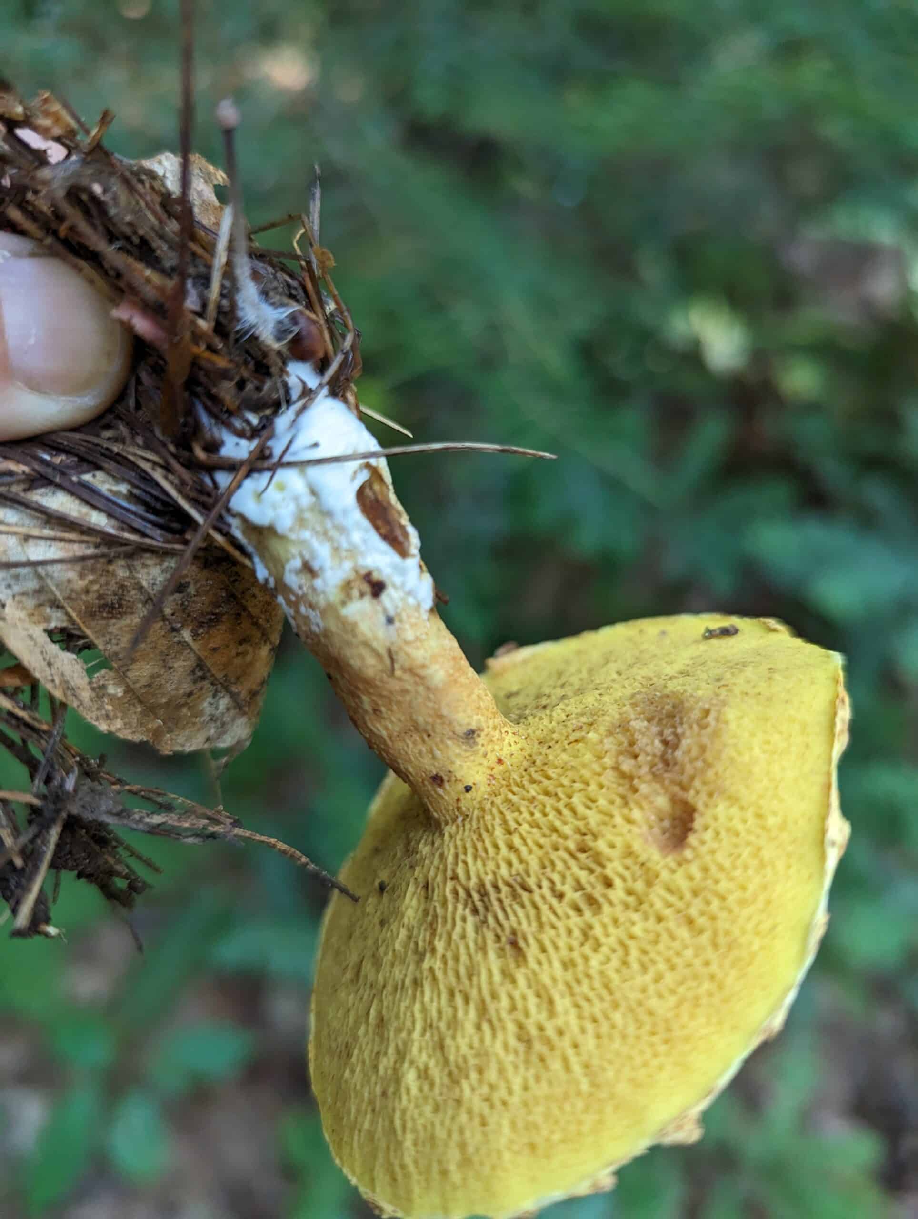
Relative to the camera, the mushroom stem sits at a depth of 98mm.
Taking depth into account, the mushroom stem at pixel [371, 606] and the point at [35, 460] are 36mm apart.
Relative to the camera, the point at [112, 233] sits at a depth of 92mm.
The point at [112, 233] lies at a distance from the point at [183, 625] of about 39mm.
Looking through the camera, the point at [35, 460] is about 99mm away.
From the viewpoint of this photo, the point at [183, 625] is 106mm away.
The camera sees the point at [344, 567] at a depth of 97mm.
